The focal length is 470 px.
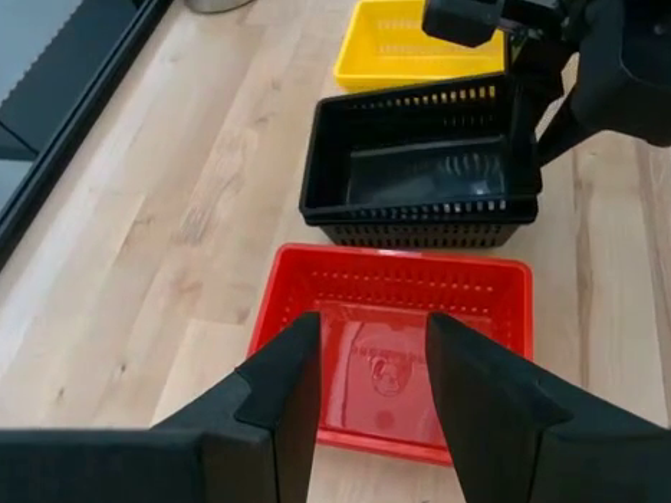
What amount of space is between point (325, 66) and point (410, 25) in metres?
0.104

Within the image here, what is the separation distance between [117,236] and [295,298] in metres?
0.212

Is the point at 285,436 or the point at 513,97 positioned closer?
the point at 285,436

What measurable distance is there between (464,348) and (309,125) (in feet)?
1.307

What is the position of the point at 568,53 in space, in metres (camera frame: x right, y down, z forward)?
(0.113, -0.096, 0.226)

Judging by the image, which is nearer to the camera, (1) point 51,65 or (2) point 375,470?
(2) point 375,470

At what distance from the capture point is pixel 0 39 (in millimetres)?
2365

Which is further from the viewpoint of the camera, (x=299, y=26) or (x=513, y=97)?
(x=299, y=26)

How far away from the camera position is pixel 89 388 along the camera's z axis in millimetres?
344

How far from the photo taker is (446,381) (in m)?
0.091

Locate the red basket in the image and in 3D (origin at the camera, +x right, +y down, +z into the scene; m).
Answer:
(392, 347), at (0.039, 0.065, 0.314)

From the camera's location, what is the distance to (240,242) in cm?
39.4

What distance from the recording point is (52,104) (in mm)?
1970

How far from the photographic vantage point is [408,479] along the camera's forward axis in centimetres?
27.7

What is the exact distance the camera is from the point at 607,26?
18.7 cm

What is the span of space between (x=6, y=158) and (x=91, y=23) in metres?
0.858

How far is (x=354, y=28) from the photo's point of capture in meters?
0.411

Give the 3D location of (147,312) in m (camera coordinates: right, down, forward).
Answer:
(-0.152, 0.049, 0.371)
